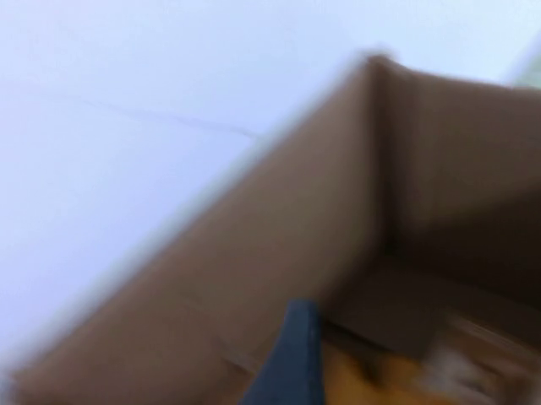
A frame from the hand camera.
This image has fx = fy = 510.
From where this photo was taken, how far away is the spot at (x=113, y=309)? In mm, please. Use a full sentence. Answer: The distance from the camera to the spot at (x=113, y=309) is 268mm.
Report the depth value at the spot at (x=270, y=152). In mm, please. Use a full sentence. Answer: Relative to the camera, the spot at (x=270, y=152) sits at a depth of 311mm.
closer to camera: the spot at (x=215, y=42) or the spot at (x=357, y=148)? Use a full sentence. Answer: Comparing the spot at (x=215, y=42) and the spot at (x=357, y=148), the smaller distance from the camera belongs to the spot at (x=215, y=42).
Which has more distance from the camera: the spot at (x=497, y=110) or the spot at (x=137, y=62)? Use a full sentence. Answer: Seen from the camera, of the spot at (x=137, y=62) and the spot at (x=497, y=110) the further one is the spot at (x=497, y=110).
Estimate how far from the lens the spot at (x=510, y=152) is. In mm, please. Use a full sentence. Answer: The distance between the lens and the spot at (x=510, y=152) is 335mm.
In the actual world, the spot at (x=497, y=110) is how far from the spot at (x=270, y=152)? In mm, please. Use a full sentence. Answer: A string stretched from the spot at (x=497, y=110) to the spot at (x=270, y=152) would measure 143mm.
